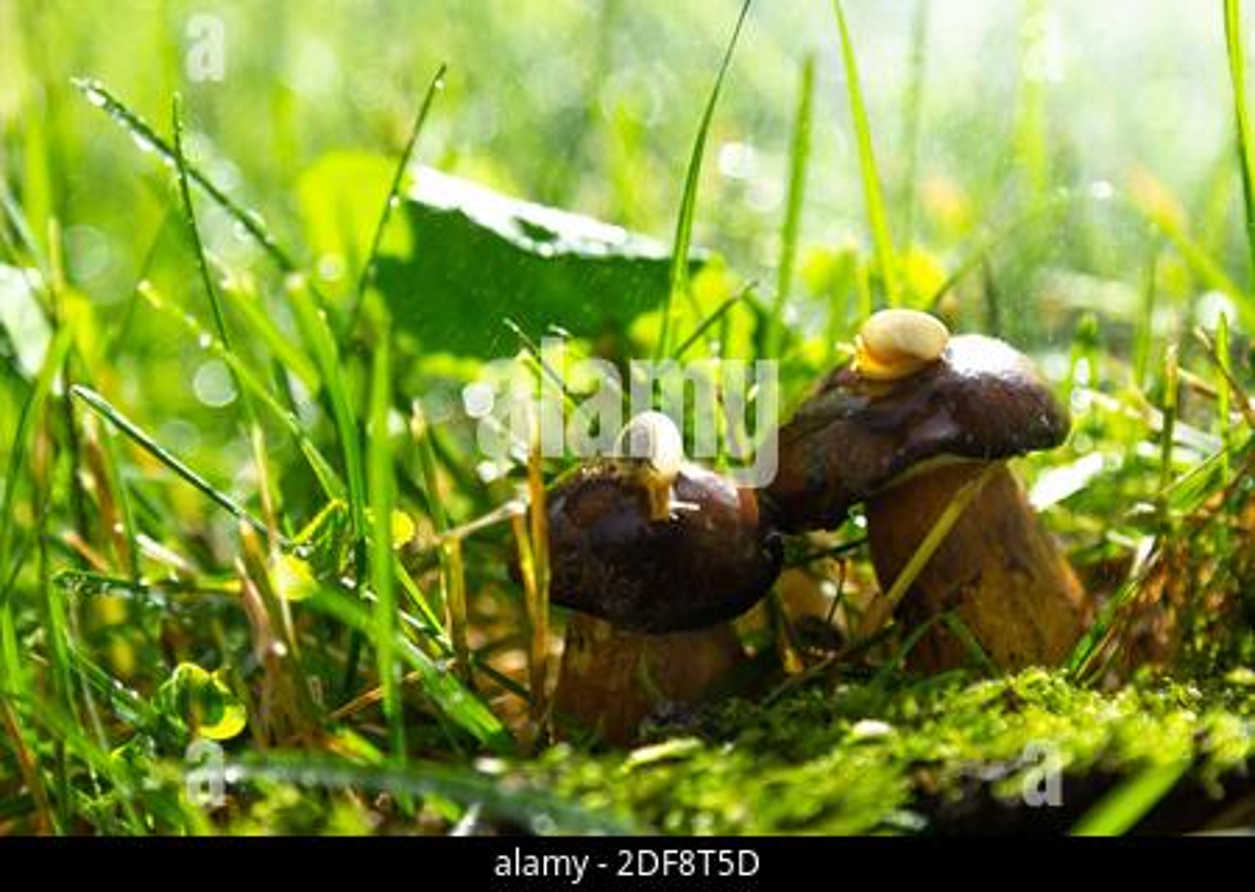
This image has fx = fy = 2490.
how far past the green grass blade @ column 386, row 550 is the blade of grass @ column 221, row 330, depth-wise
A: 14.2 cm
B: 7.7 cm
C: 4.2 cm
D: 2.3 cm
B
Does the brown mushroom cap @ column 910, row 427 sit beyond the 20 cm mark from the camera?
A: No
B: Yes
B
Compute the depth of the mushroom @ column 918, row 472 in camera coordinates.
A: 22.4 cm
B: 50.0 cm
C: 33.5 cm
B
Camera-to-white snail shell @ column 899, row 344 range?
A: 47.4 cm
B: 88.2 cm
A
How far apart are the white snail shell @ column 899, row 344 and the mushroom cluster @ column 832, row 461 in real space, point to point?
2.6 cm
